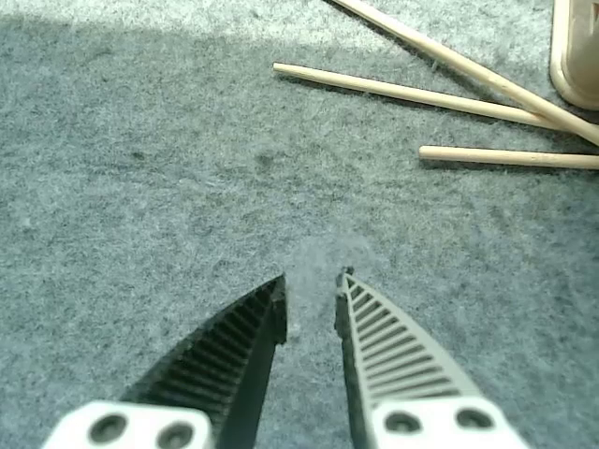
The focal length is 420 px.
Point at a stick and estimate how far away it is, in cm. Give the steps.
Location: (489, 109)
Opposite edges: (274, 67), (550, 121)
Size in the image = sqrt((550 - 274)^2 + (121 - 67)^2) = 281 px
Physical size ≈ 12.4 cm
Depth = focal length * physical size / size in the image = 420 * 12.4 / 281 = 18.5 cm
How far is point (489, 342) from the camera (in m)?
0.162
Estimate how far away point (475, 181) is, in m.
0.179
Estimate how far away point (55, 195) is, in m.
0.202
